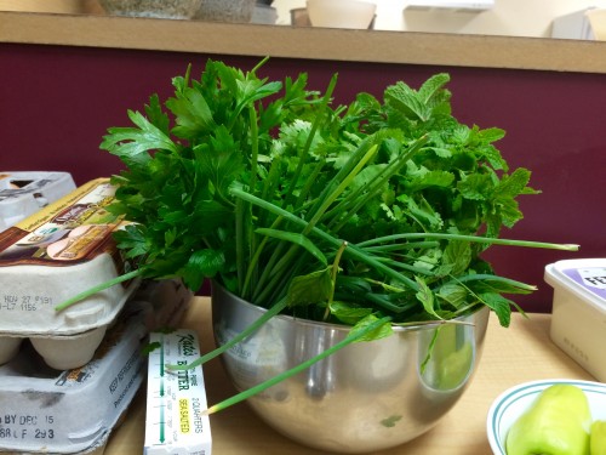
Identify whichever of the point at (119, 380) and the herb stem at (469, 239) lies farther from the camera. The point at (119, 380)
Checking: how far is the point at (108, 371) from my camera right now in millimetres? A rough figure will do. 733 mm
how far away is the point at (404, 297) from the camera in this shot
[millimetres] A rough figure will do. 661 mm
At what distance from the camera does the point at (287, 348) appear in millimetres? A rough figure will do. 666 mm
